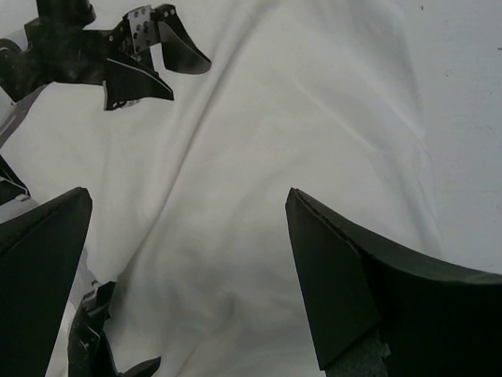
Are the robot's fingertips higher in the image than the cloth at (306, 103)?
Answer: No.
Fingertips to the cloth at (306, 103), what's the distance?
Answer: 112mm away.
